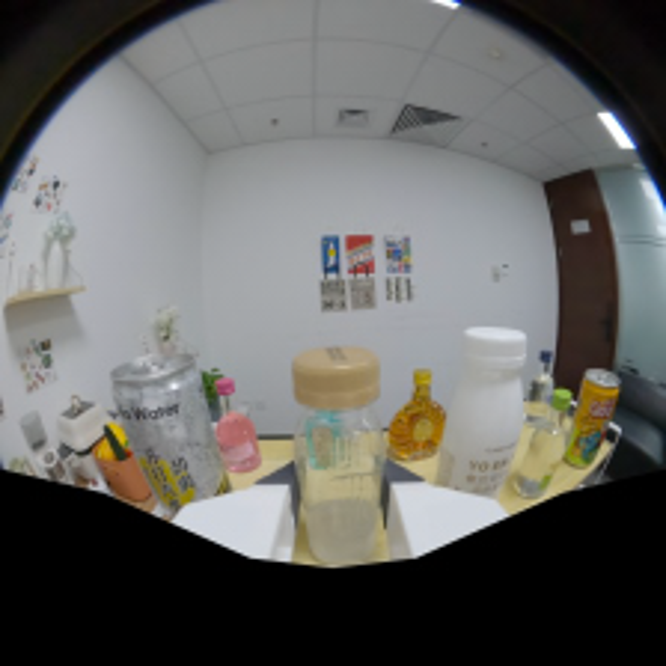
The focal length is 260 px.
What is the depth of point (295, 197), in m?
1.789
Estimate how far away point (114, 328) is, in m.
0.832
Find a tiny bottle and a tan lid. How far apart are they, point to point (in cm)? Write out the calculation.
Tiny bottle: at (236, 435), depth: about 22.4 cm
Tan lid: at (328, 379), depth: about 8.7 cm
Difference across the image: about 12.2 cm
Depth difference = 22.4 - 8.7 = 13.7 cm
Total distance = sqrt(difference across the image^2 + depth difference^2) = sqrt(12.2^2 + 13.7^2) = 18.3 cm
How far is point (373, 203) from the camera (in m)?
1.829
